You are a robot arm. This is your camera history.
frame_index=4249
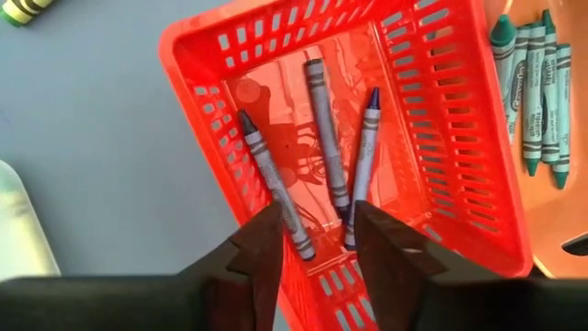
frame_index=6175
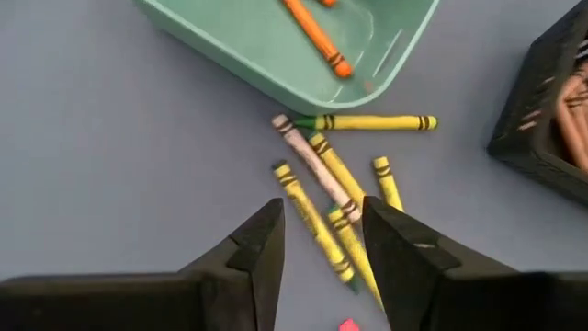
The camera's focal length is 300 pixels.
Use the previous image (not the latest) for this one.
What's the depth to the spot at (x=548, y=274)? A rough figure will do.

0.15 m

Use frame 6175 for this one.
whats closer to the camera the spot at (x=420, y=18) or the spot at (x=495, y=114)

the spot at (x=420, y=18)

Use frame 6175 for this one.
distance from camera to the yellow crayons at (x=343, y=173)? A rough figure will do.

0.18 m

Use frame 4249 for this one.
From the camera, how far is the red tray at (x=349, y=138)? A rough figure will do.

0.17 m

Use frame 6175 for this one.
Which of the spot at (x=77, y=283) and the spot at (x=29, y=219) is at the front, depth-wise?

the spot at (x=77, y=283)

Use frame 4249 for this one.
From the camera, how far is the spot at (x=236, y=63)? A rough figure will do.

0.14 m

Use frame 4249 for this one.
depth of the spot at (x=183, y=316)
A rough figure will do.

0.04 m

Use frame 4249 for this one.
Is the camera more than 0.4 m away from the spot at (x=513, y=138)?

nope

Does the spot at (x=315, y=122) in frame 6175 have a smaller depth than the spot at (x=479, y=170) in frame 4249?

nope

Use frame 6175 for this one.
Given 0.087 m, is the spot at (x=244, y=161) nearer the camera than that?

nope

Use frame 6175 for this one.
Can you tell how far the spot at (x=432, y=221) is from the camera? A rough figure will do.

0.19 m

